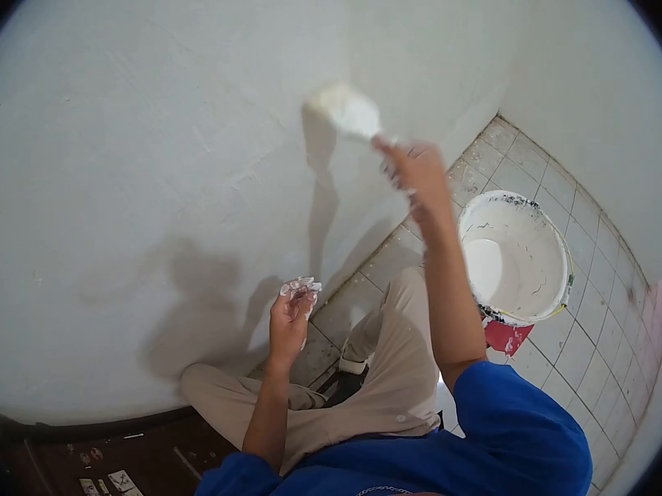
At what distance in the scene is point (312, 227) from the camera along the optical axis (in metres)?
0.549

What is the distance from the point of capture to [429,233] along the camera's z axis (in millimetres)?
276

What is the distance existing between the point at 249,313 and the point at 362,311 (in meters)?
0.598

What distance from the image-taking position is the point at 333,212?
0.576 meters

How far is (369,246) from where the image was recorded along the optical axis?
3.362 ft

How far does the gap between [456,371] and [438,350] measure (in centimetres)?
4.6

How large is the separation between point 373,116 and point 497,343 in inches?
23.56

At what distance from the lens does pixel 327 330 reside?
103.9 centimetres

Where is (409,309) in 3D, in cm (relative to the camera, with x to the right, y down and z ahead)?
(15.7, 12.5, 48.5)

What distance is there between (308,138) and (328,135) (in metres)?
0.039

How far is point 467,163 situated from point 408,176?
1.372 m

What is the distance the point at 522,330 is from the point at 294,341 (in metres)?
0.596

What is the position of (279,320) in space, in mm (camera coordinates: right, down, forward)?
(-75, 106, 357)

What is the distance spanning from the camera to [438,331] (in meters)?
0.312

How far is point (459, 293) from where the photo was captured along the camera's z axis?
280 millimetres

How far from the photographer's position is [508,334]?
517 millimetres

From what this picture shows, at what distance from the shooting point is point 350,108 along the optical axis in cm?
27.7

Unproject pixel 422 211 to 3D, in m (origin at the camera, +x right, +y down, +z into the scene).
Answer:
(0.099, -0.040, 0.264)
